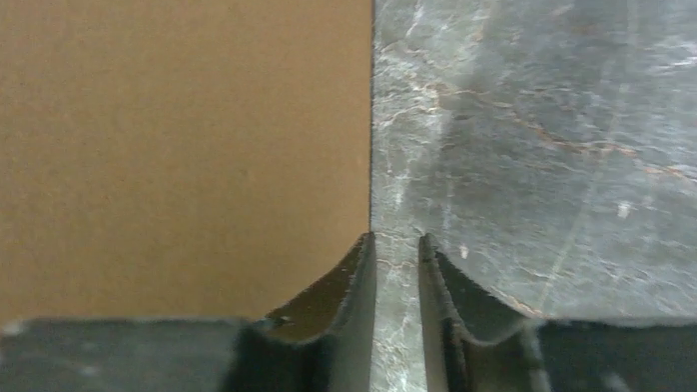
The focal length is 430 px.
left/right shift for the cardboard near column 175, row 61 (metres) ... 0.062 left
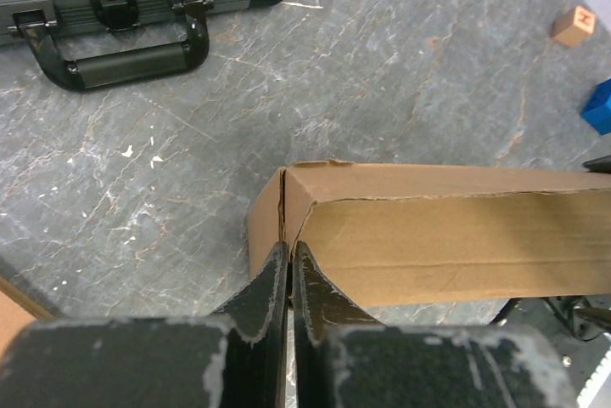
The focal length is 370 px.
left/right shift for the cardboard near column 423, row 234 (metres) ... 0.072 right
